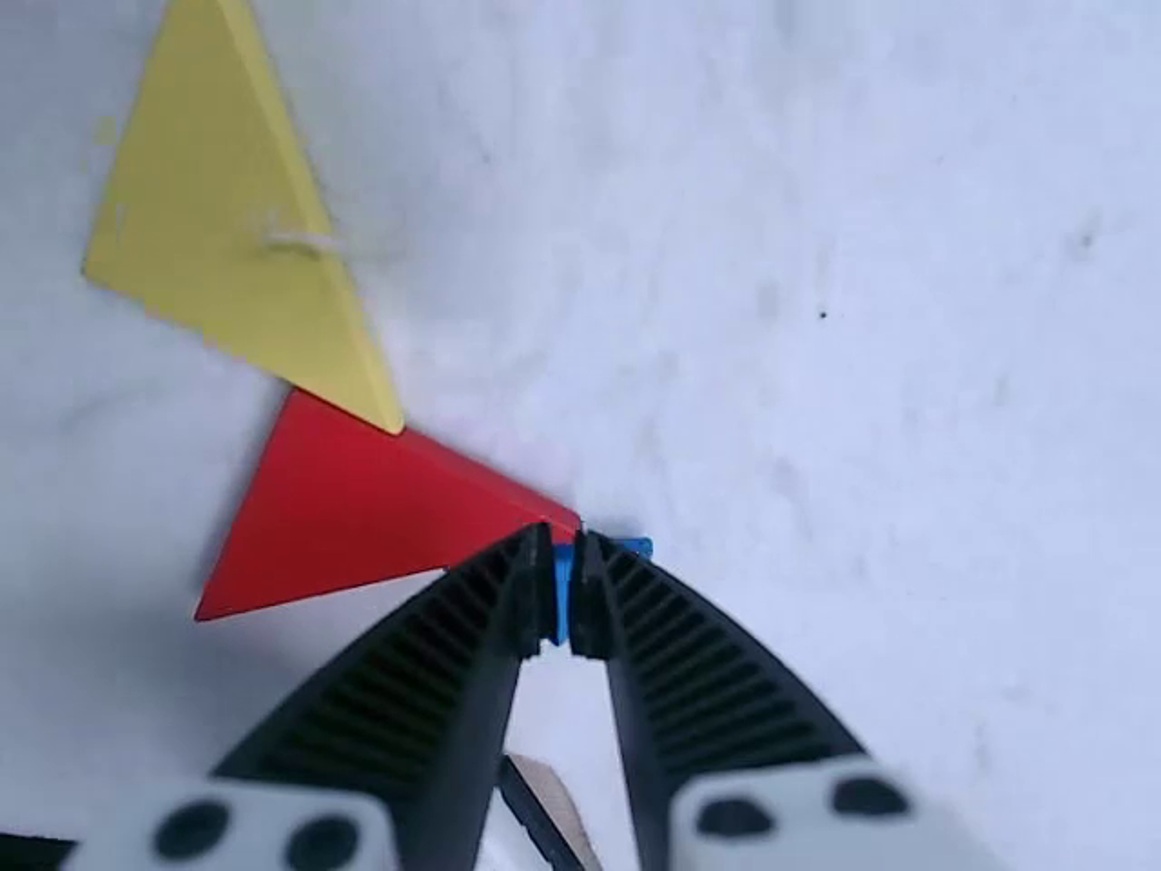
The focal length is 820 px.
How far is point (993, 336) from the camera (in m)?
0.165
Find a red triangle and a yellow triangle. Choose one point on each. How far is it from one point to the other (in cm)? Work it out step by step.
Red triangle: at (349, 507), depth ≈ 17.9 cm
Yellow triangle: at (211, 171), depth ≈ 15.4 cm
Difference in the image plane ≈ 6.7 cm
Depth difference = 17.9 − 15.4 = 2.5 cm
Straight-line distance = √(difference in the image plane² + depth difference²) = √(6.7² + 2.5²) = 7.2 cm
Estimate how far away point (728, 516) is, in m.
0.185
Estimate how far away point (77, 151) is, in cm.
16.0
